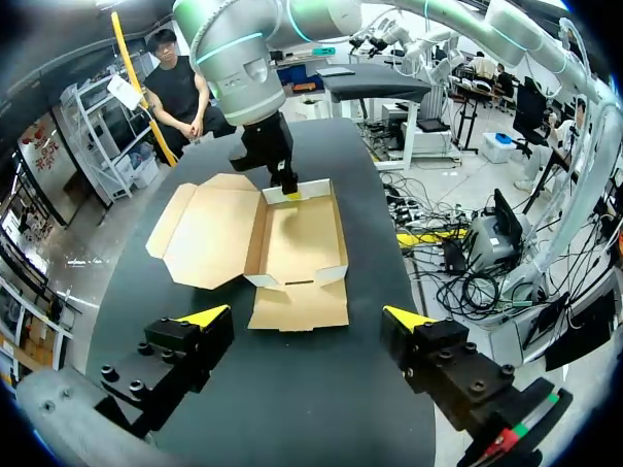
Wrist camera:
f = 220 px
What's the camera's distance to the wall at x=313, y=189 (centimetres)?
42.5 centimetres.

Tell me the distance from the viewpoint to the box at x=297, y=242. I need it in centimetres.
37.4 centimetres.

What distance separates the lid at x=204, y=232 from the camera (centimetres)?
32.5 centimetres.

If I'm looking through this camera, how far away is the spot at x=372, y=368 (centimetres)?
23.2 centimetres.

